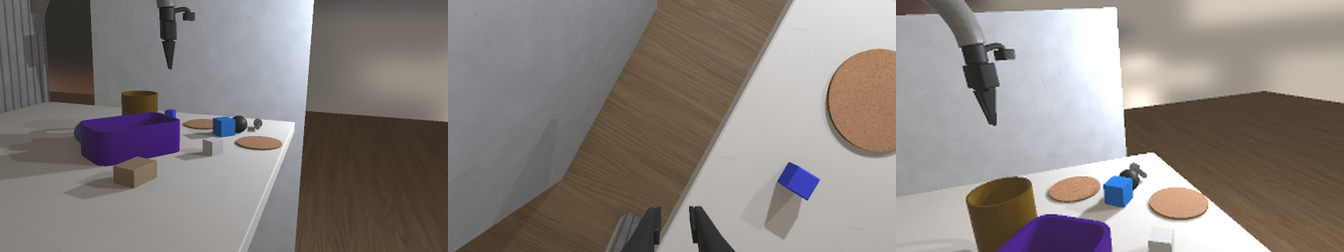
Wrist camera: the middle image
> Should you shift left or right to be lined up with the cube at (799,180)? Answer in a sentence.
From the hand's current position, the cube at (799,180) is to the right.
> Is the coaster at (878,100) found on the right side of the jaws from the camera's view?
yes
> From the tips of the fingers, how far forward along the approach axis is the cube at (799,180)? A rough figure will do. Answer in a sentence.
Depth-wise, along the approach, the cube at (799,180) lies in front of the fingers by 10 cm.
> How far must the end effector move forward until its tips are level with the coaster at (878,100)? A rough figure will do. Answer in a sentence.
Along where the gripper points, the separation between its tips and the coaster at (878,100) is 12 cm.
